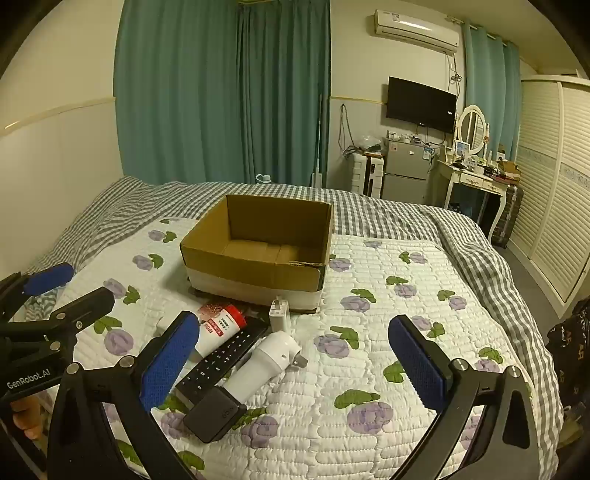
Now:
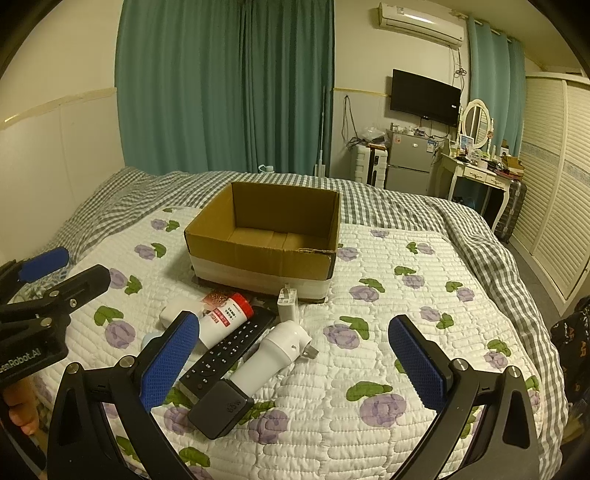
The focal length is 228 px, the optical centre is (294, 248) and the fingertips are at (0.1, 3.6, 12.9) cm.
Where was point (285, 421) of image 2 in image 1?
[275, 427]
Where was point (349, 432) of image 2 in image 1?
[337, 438]
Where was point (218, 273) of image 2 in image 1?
[213, 284]
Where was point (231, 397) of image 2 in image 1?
[225, 403]
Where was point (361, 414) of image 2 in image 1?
[349, 422]
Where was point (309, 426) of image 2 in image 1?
[298, 432]
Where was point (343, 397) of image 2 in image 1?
[332, 405]
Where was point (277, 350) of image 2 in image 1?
[267, 360]
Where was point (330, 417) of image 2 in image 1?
[318, 423]
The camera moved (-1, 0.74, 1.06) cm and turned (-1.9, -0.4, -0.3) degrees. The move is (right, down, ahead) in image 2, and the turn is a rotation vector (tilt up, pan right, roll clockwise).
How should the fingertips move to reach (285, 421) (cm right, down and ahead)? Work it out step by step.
Match in image 1: (275, 427)
Lens distortion: too large to triangulate
Depth ~ 17.8 cm
Right of the camera ~ -1.0 cm
Down from the camera ~ 17.2 cm
From the fingertips = (right, down, depth) - fingertips = (-1.0, 17.2, 17.8) - (0.1, 3.6, 12.9) = (-1.1, 13.6, 4.9) cm
Is that point where the fingertips would close? no
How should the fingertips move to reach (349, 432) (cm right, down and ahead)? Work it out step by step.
Match in image 1: (337, 438)
Lens distortion: too large to triangulate
Depth ~ 15.9 cm
Right of the camera ~ 5.2 cm
Down from the camera ~ 17.4 cm
From the fingertips = (right, down, depth) - fingertips = (5.2, 17.4, 15.9) - (0.1, 3.6, 12.9) = (5.1, 13.8, 3.0) cm
Is that point where the fingertips would close? no
